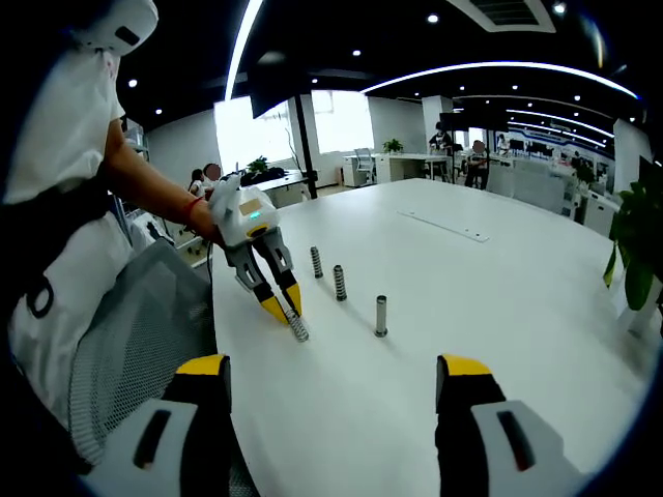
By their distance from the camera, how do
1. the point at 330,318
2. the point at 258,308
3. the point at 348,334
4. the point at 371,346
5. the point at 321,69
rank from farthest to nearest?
the point at 321,69, the point at 258,308, the point at 330,318, the point at 348,334, the point at 371,346

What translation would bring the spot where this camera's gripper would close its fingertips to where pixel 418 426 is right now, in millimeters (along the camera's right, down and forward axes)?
(74, 96, 23)

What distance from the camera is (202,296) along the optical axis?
1.241ft

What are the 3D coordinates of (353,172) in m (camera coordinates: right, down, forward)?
(0.426, -1.934, 4.708)

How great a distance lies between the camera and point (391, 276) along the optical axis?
1.228ft

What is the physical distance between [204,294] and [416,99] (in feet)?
23.35

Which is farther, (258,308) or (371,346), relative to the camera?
(258,308)

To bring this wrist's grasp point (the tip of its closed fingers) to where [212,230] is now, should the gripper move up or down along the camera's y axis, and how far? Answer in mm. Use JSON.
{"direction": "up", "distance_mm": 99}

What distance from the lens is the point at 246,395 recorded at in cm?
19.8

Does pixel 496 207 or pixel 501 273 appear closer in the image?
pixel 501 273

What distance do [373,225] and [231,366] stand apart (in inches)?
19.65

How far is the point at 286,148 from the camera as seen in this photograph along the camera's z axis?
425.0cm

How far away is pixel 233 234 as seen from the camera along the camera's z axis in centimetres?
23.4

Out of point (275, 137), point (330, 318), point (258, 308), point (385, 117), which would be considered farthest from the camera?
point (385, 117)

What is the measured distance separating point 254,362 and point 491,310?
0.34m

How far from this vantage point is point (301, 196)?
120.66 inches

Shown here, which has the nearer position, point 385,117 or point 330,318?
point 330,318

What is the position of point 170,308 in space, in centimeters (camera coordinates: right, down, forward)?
(-26.9, 8.3, 27.6)

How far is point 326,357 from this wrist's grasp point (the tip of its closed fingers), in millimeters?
132

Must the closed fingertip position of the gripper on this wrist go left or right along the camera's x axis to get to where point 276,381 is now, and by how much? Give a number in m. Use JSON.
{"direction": "left", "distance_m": 0.072}

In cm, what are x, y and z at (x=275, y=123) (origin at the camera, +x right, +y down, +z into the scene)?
(-128.4, -286.3, 393.0)

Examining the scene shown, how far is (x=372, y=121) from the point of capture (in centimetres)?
488.9

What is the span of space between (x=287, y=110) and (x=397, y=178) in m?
2.80

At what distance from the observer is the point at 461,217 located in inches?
22.95

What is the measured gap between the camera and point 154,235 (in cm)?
96.1

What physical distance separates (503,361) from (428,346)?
0.340ft

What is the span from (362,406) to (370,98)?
626.8cm
